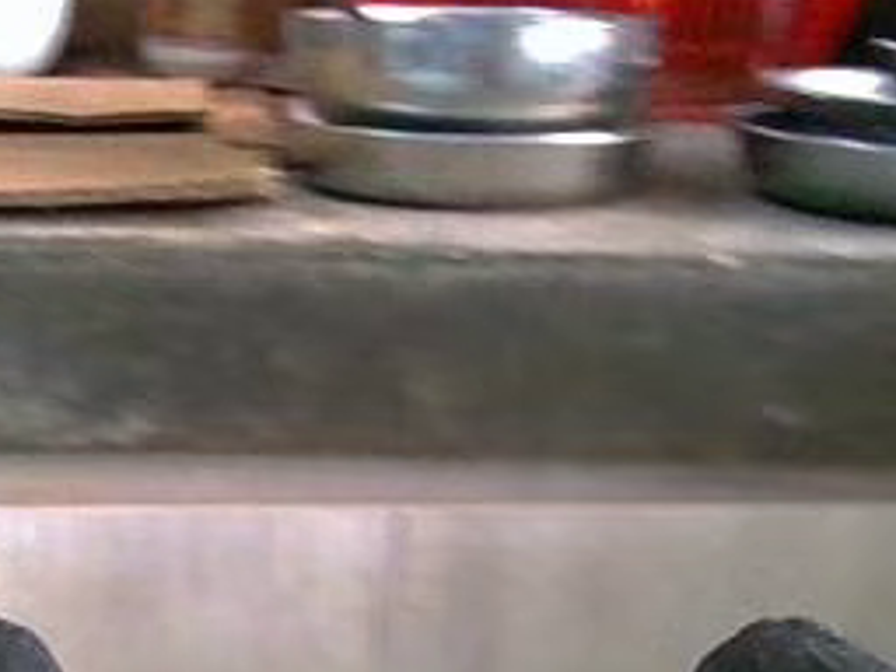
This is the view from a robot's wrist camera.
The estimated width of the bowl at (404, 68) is 4 centimeters.
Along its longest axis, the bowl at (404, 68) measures 14 centimeters.
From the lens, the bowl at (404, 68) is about 52 centimeters away.
